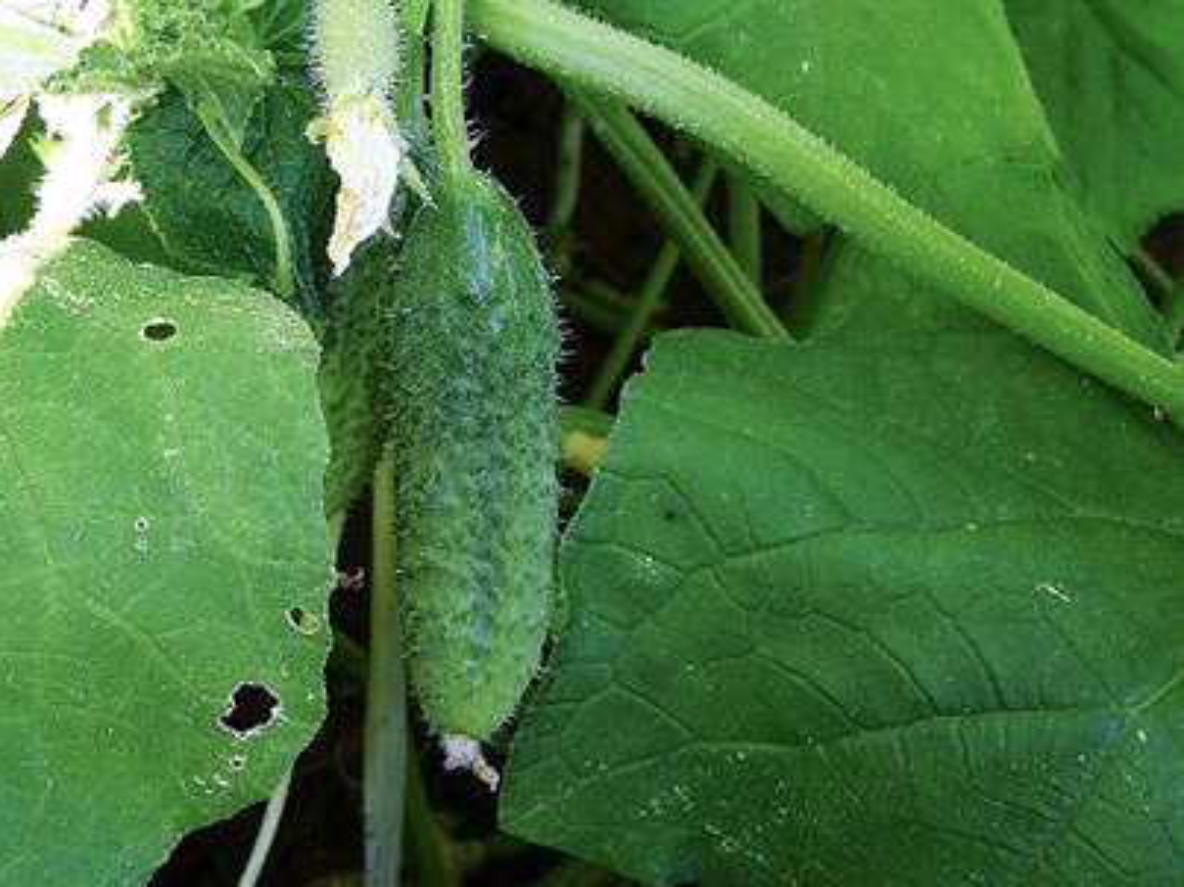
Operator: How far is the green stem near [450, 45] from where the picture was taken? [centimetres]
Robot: The green stem near [450, 45] lies at roughly 54.6 cm from the camera.
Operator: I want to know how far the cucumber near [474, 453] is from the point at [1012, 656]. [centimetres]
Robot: The real-world distance between the cucumber near [474, 453] and the point at [1012, 656] is approximately 10.9 cm.
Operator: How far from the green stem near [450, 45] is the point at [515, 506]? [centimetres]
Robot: Between the point at [515, 506] and the green stem near [450, 45], the distance is 7.7 cm.
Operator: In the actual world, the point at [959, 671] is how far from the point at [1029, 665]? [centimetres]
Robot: Straight-line distance, the point at [959, 671] to the point at [1029, 665]: 1.3 cm.
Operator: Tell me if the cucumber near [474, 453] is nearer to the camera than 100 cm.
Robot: Yes
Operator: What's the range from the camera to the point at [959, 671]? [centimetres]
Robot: The camera sees the point at [959, 671] at a depth of 57.8 cm.
